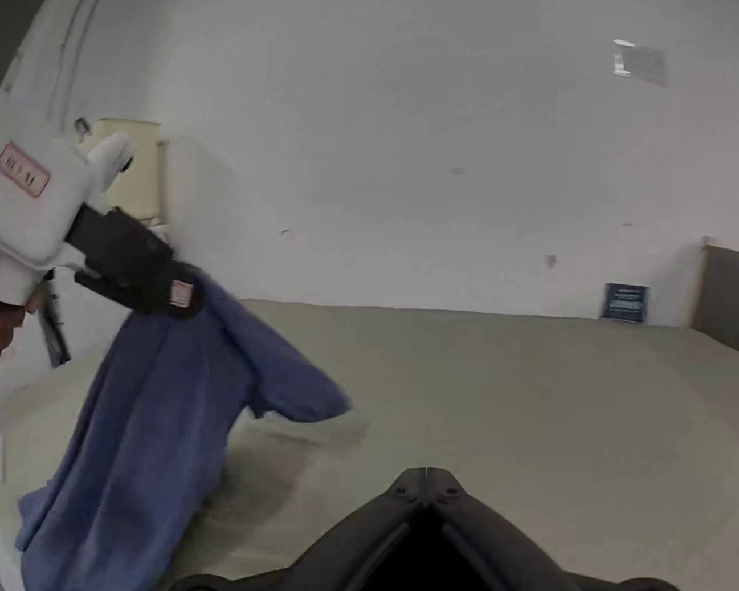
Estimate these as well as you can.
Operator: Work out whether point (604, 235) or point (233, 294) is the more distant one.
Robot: point (233, 294)
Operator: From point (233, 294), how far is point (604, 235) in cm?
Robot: 146
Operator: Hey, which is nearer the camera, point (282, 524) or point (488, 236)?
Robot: point (282, 524)
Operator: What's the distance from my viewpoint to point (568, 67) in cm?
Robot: 79
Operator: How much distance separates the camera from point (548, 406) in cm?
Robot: 46
